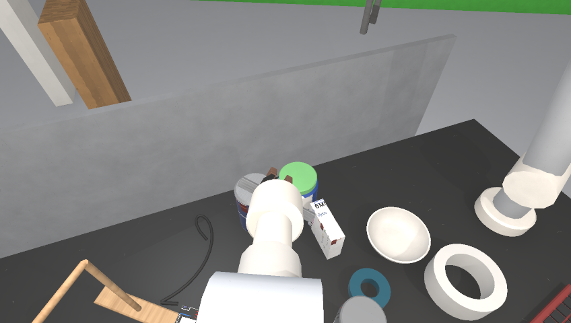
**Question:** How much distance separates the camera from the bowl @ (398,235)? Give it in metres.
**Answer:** 0.602

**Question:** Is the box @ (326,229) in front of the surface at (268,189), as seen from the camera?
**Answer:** No

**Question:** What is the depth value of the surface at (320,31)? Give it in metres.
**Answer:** 2.582

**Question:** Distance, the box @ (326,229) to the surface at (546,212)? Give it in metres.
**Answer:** 0.487

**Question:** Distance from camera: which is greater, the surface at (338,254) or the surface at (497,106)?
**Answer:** surface at (497,106)

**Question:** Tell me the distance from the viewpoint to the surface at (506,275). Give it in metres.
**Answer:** 0.553

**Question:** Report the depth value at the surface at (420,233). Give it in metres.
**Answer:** 0.589

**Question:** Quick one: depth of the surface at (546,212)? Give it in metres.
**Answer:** 0.640

